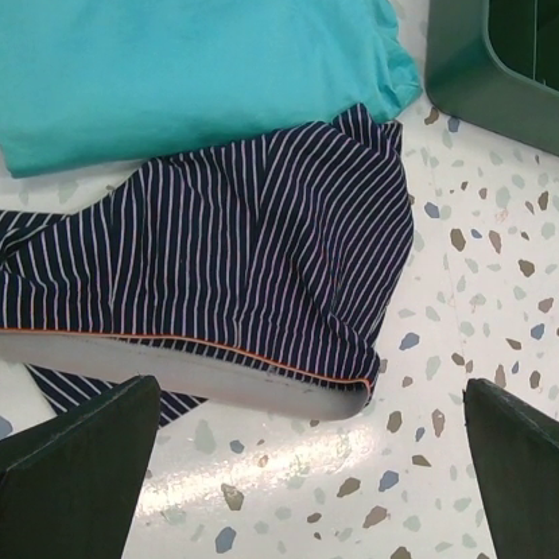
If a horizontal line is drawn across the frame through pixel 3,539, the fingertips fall above it.
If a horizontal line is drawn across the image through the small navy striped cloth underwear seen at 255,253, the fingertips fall below it.
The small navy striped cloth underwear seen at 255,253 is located 20.1cm from the end effector's fingertips.
